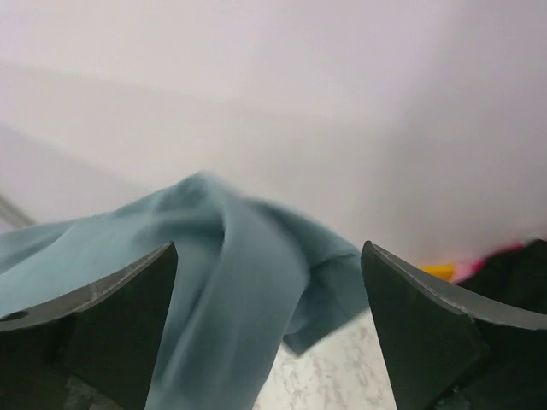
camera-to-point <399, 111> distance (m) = 0.430
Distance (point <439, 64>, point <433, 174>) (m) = 0.167
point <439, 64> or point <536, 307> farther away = point <536, 307>
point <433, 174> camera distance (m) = 0.490
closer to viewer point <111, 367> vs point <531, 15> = point <111, 367>
